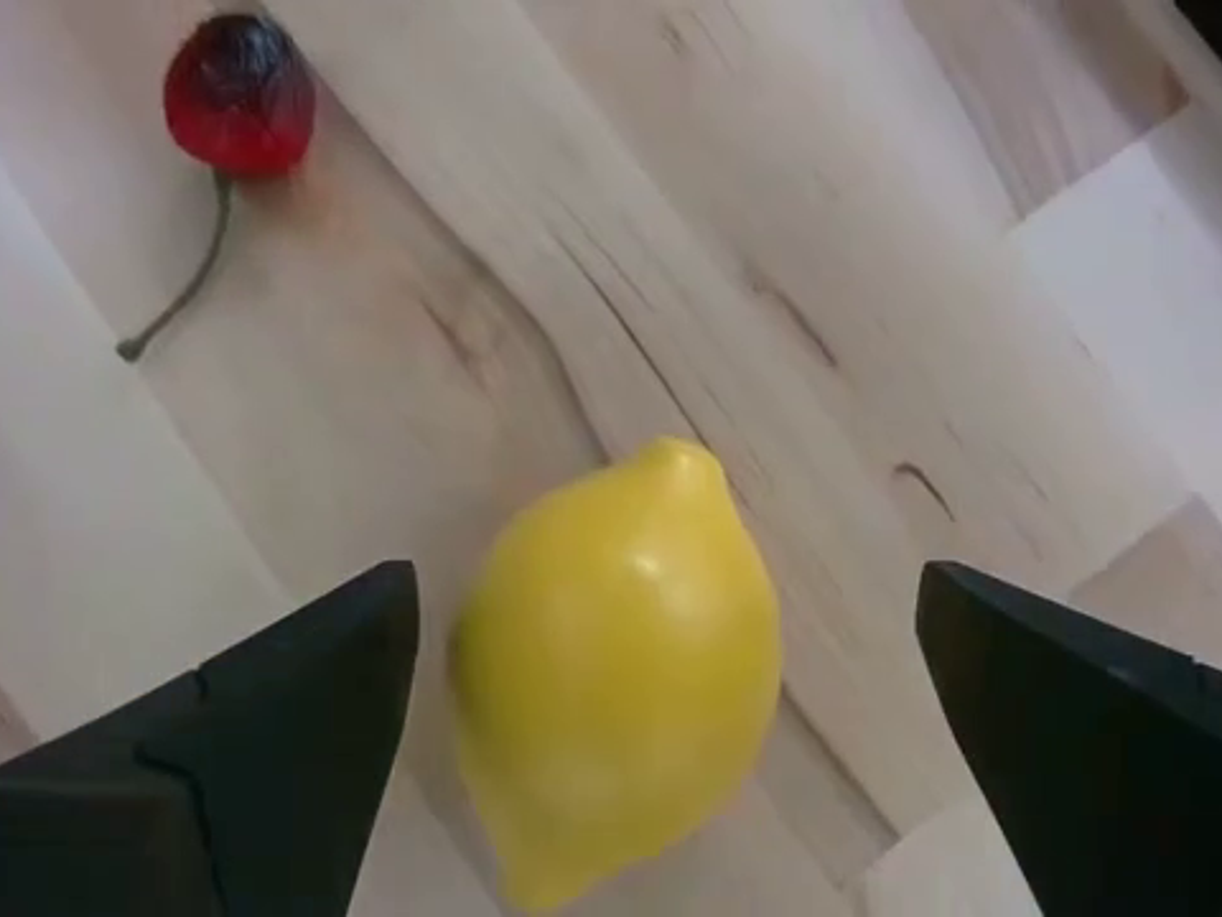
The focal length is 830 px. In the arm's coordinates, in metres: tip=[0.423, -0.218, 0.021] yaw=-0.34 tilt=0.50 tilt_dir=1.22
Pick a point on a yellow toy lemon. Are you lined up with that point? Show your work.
Yellow toy lemon: at (619, 668)
Going straight down, the gripper lands at: (695, 595)
Offset right in the image ≈ -0.010 m
Offset up in the image ≈ -0.009 m
Image right, in the arm's axes = (cos(yaw), sin(yaw)) = (cos(-0.34), sin(-0.34)) = (0.943, -0.333)
Image up, in the arm's axes = (-sin(yaw), cos(yaw)) = (0.333, 0.943)
Move = offset right × image right + offset up × image up = -0.010 × (0.943, -0.333) + (-0.009) × (0.333, 0.943) = (-0.012, -0.005) m
Goal = tip + move = (0.423, -0.218) + (-0.012, -0.005) = (0.411, -0.223) m
Distance to move = √((-0.012)² + (-0.005)²) = 0.013 m
Lined up (within 0.02 m)? 0.013 < 0.02, so yes
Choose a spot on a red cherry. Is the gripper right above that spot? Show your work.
Red cherry: at (240, 95)
Going straight down, the gripper lands at: (695, 595)
Offset right in the image ≈ -0.066 m
Offset up in the image ≈ 0.073 m
Image right, in the arm's axes = (cos(yaw), sin(yaw)) = (cos(-0.34), sin(-0.34)) = (0.943, -0.333)
Image up, in the arm's axes = (-sin(yaw), cos(yaw)) = (0.333, 0.943)
Move = offset right × image right + offset up × image up = -0.066 × (0.943, -0.333) + 0.073 × (0.333, 0.943) = (-0.038, 0.091) m
Goal = tip + move = (0.423, -0.218) + (-0.038, 0.091) = (0.385, -0.127) m
Distance to move = √((-0.038)² + 0.091²) = 0.099 m
Lined up (within 0.02 m)? 0.099 ≥ 0.02, so no
